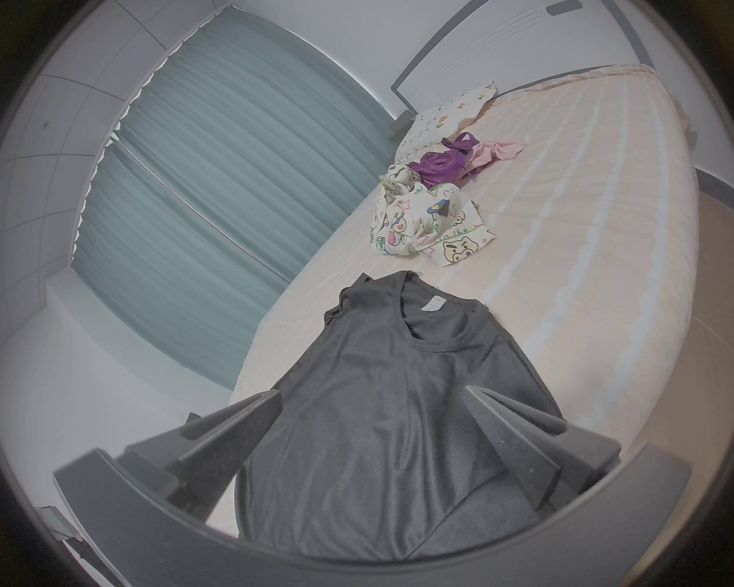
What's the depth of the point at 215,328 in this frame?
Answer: 1708 millimeters
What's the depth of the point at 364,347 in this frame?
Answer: 308 millimeters
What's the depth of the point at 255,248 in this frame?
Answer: 1531 millimeters
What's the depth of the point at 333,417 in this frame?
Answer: 261 millimeters
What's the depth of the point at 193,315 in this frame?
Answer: 1585 millimeters
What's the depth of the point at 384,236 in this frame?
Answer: 400 millimeters
